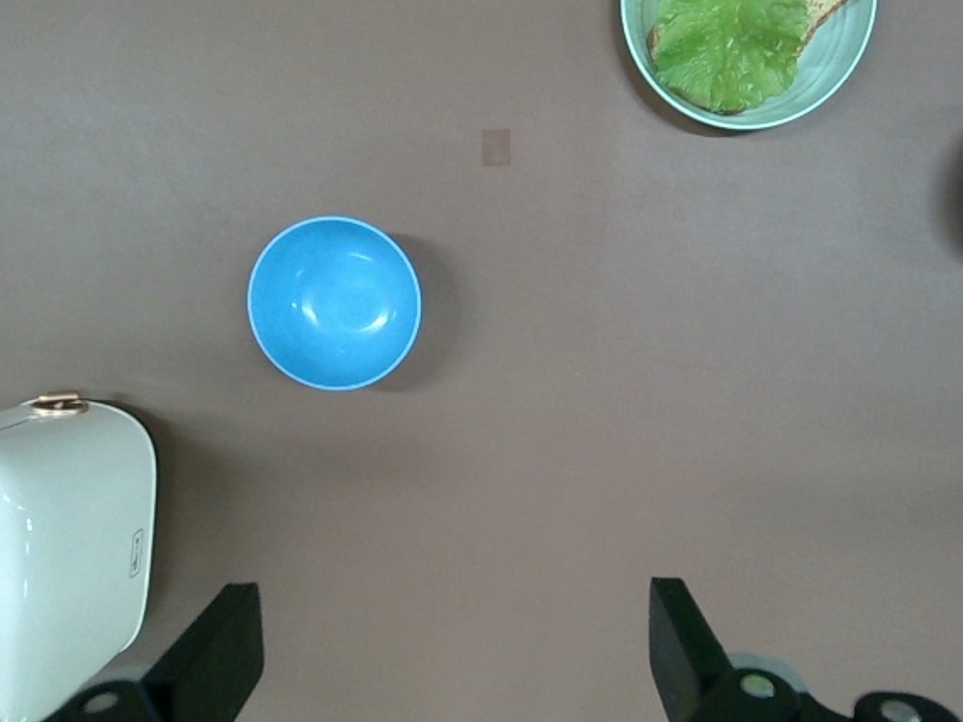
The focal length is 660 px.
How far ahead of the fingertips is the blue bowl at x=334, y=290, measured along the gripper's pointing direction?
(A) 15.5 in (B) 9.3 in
A
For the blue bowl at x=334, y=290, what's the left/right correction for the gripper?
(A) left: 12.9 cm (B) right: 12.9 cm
A
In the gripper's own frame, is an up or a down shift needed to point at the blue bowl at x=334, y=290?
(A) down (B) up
B
